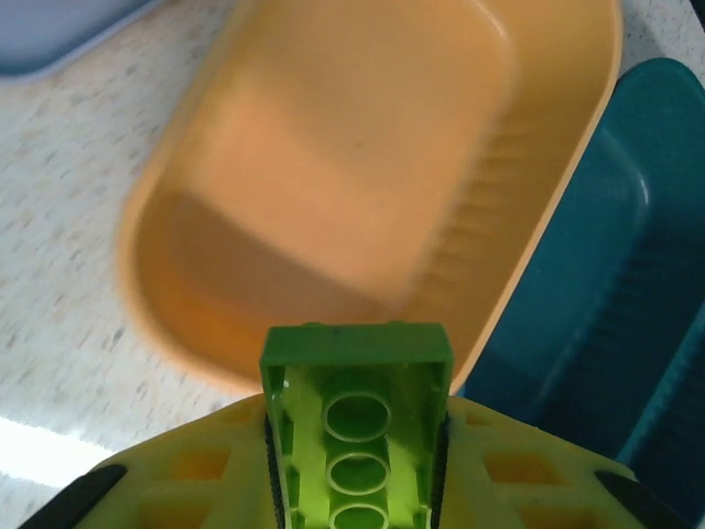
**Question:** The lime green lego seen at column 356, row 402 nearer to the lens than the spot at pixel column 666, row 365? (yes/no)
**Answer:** yes

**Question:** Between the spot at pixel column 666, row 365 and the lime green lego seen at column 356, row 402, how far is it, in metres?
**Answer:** ~0.293 metres

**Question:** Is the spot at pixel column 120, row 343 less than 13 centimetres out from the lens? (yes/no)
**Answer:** no

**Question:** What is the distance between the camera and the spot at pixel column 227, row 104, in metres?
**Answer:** Roughly 0.198 metres from the viewpoint.

